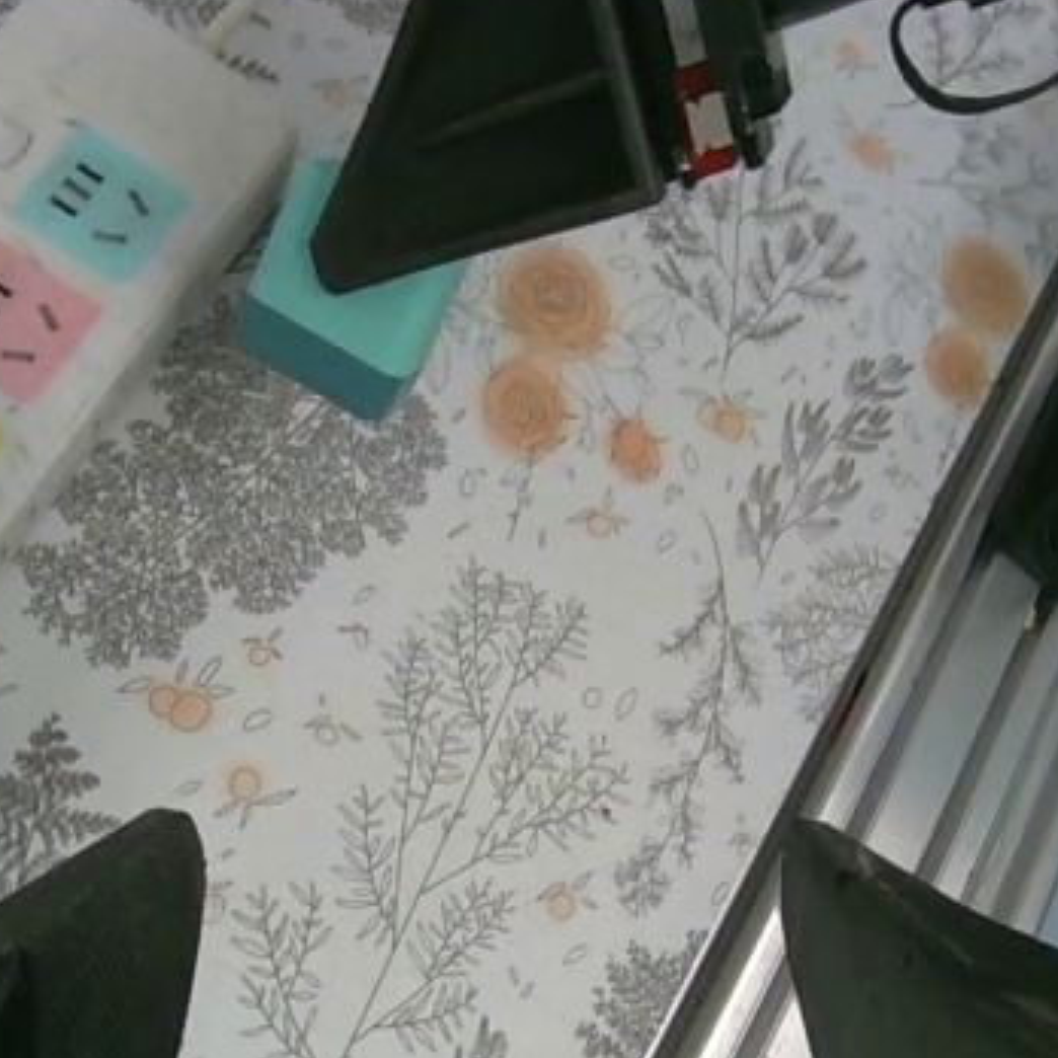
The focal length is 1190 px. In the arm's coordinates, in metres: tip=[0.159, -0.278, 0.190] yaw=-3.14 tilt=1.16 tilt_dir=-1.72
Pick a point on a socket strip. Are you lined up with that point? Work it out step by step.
Socket strip: at (80, 80)
Spot straight below the gripper: (277, 931)
Error right in the image ≈ -0.070 m
Error up in the image ≈ 0.219 m
Image right, in the arm's axes = (cos(yaw), sin(yaw)) = (cos(-3.14), sin(-3.14)) = (-1.000, -0.002)
Image up, in the arm's axes = (-sin(yaw), cos(yaw)) = (0.002, -1.000)
Move = error right × image right + error up × image up = -0.070 × (-1.000, -0.002) + 0.219 × (0.002, -1.000) = (0.070, -0.219) m
Target = tip + move = (0.159, -0.278) + (0.070, -0.219) = (0.229, -0.497) m
Distance to move = √(0.070² + (-0.219)²) = 0.230 m
Lined up (within 0.02 m)? 0.230 ≥ 0.02, so no
